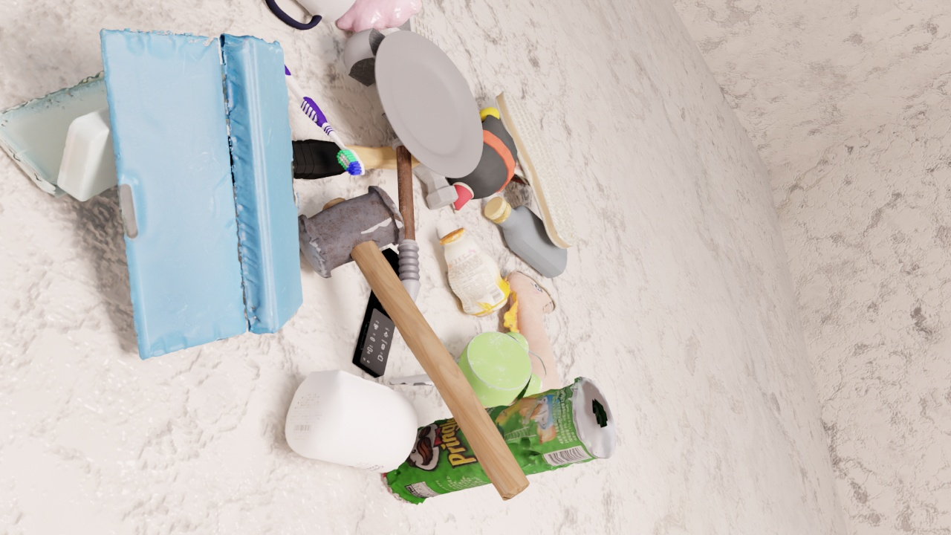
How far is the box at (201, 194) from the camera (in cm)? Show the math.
Opposite edges: (190, 35), (226, 338)
Real size parallel to the image plane ≈ 23.5 cm
Size in the image = √((226 - 190)² + (338 - 35)²) = 305 px
Focal length ≈ 680 px
Distance = focal length · real size / size in the image = 680 · 23.5 / 305 = 52.4 cm
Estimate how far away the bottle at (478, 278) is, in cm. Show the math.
Opposite edges: (449, 232), (493, 312)
Real size parallel to the image plane ≈ 11.3 cm
Size in the image = √((493 - 449)² + (312 - 232)²) = 91 px
Distance = focal length · real size / size in the image = 680 · 11.3 / 91 = 84.4 cm
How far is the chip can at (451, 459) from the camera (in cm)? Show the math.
Opposite edges: (383, 476), (614, 420)
Real size parallel to the image plane ≈ 22.0 cm
Size in the image = √((614 - 383)² + (476 - 420)²) = 238 px
Distance = focal length · real size / size in the image = 680 · 22.0 / 238 = 62.9 cm
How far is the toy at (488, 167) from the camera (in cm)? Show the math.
Opposite edges: (499, 113), (454, 208)
Real size parallel to the image plane ≈ 14.0 cm
Size in the image = √((499 - 454)² + (208 - 113)²) = 105 px
Distance = focal length · real size / size in the image = 680 · 14.0 / 105 = 90.7 cm
